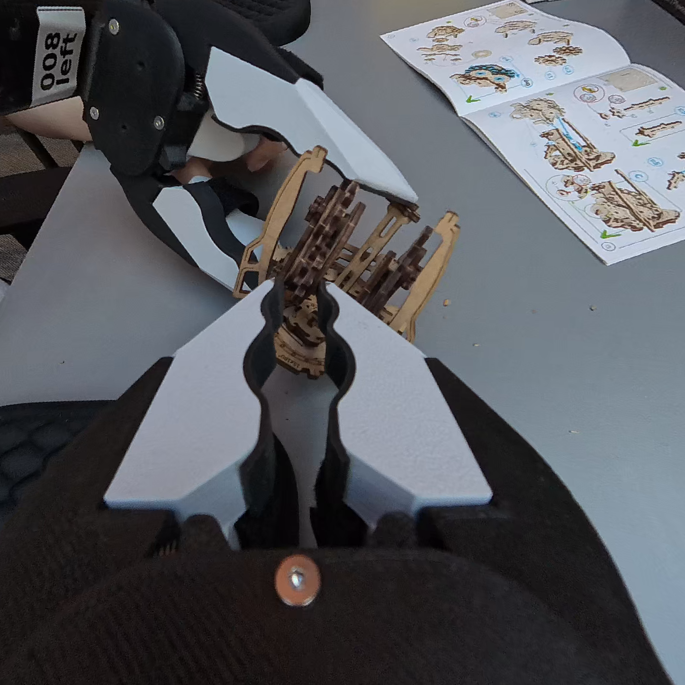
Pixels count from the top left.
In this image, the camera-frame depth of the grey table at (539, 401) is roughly 18 cm.
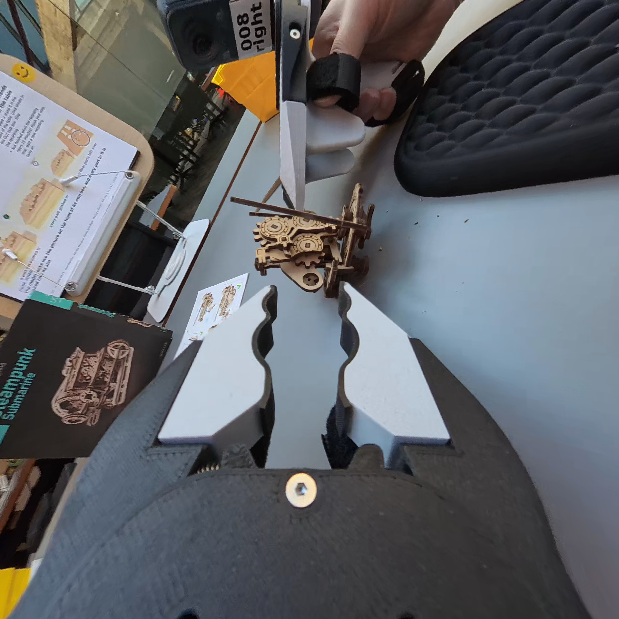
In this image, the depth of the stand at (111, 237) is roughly 41 cm.
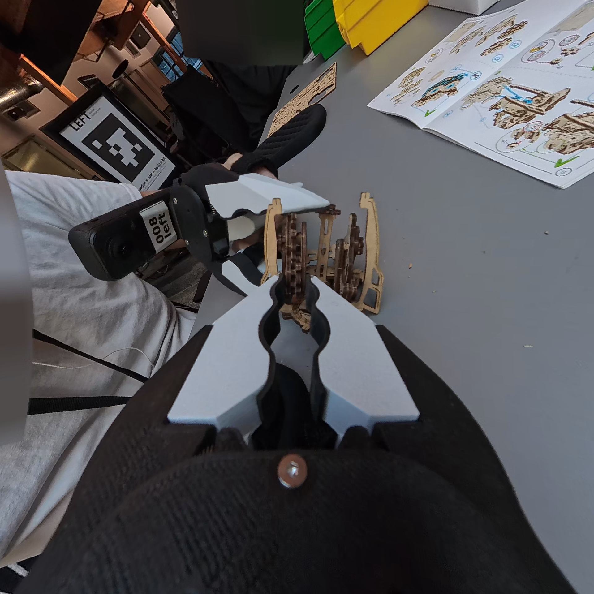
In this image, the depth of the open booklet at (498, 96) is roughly 20 cm.
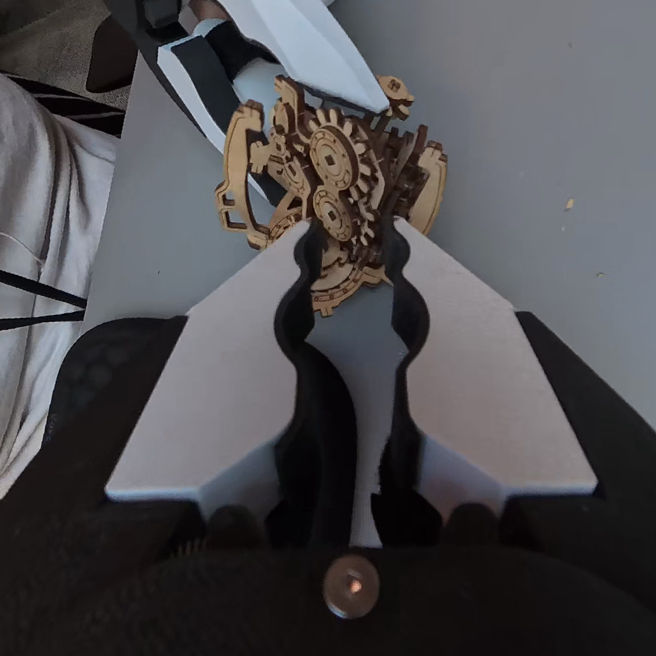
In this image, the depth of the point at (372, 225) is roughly 14 cm.
